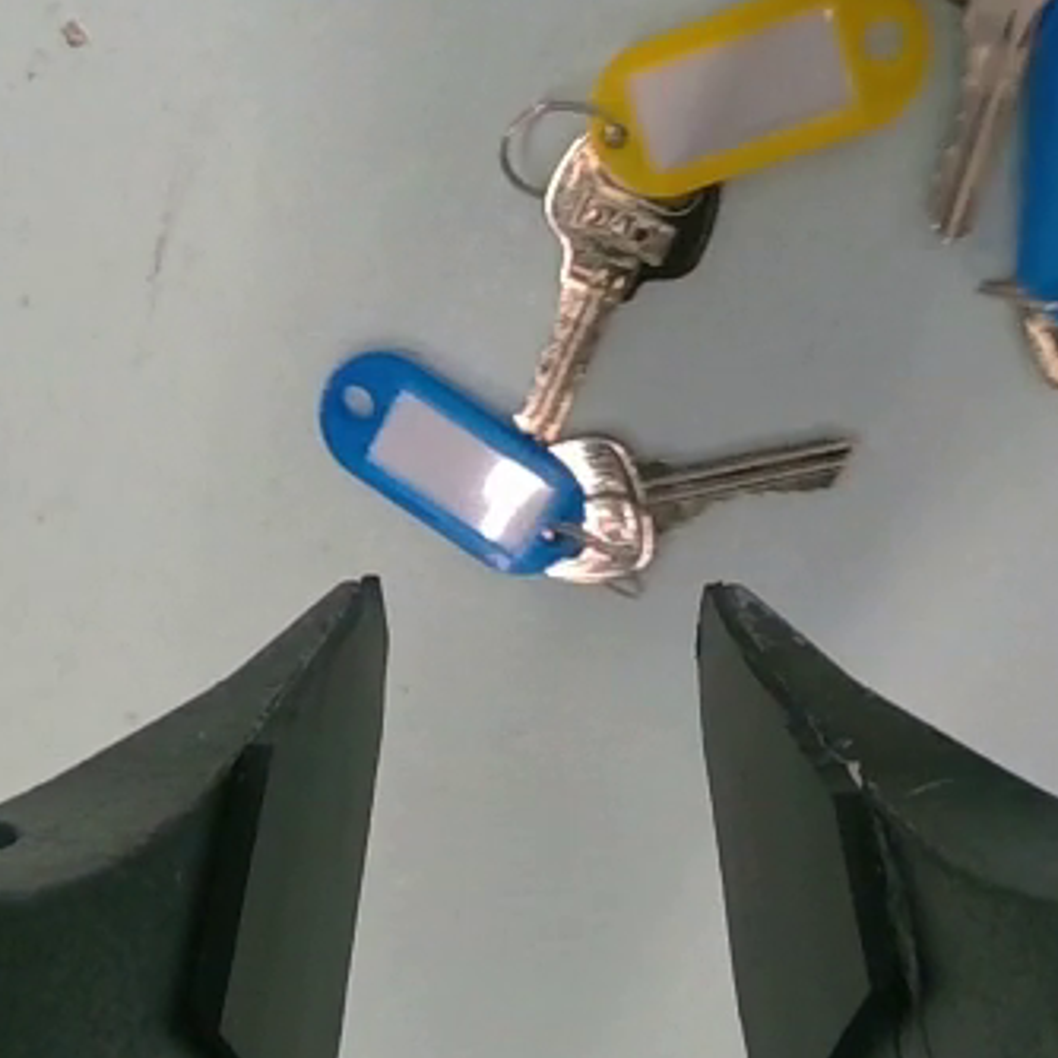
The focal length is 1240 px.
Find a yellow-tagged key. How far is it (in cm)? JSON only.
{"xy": [812, 64], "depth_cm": 17.3}
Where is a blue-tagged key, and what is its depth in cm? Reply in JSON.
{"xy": [403, 429], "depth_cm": 20.6}
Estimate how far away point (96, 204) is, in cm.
20.8
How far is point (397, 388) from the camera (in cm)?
20.4
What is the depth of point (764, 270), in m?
0.187
